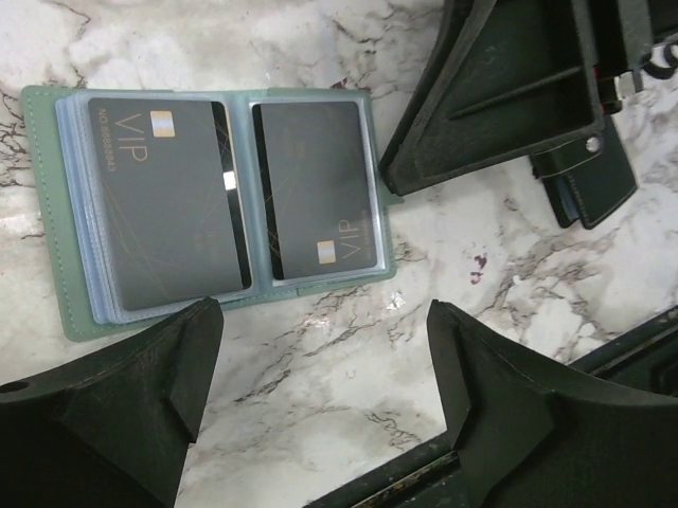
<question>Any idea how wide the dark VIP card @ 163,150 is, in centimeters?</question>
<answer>~5.3 cm</answer>
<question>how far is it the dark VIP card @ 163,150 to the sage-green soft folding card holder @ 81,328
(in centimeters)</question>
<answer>~8.1 cm</answer>
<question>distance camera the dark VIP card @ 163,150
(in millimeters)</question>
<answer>~173 mm</answer>
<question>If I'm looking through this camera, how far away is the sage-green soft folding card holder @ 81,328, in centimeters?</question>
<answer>~16.8 cm</answer>
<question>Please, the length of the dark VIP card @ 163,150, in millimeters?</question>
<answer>~84 mm</answer>
